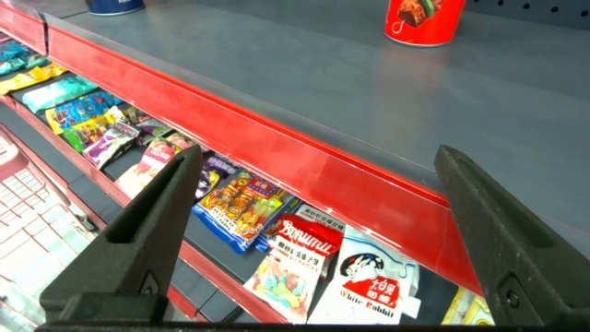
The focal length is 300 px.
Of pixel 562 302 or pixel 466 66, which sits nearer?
pixel 562 302

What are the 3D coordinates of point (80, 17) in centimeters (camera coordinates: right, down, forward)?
(-26.0, -18.3, 36.0)

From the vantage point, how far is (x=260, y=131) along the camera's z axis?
0.682 feet

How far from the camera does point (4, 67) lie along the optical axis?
113.9 cm

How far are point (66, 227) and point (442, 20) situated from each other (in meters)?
1.276

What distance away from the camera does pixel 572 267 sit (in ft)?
0.230

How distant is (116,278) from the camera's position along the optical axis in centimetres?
6.6

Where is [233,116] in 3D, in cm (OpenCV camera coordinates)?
(-4.5, -3.7, 21.9)

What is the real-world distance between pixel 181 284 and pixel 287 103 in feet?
3.056

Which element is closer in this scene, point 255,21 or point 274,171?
point 274,171

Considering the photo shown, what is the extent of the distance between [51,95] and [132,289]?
3.972 feet

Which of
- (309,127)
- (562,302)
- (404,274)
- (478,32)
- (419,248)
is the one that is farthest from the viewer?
(404,274)

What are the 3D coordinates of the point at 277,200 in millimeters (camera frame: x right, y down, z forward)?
(-39, 69, 647)

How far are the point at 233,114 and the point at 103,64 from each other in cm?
18.3

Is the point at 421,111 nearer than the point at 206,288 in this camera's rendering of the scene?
Yes

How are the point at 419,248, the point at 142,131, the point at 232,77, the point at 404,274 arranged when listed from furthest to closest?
the point at 142,131
the point at 404,274
the point at 232,77
the point at 419,248

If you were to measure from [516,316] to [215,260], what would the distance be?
57.5 cm

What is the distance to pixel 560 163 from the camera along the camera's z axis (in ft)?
0.559

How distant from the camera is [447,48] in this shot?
0.283 meters

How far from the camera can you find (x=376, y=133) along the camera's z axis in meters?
0.189

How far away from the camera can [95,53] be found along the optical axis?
0.306 metres

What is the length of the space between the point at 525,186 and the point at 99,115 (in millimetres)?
1042

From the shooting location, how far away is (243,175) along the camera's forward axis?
694mm
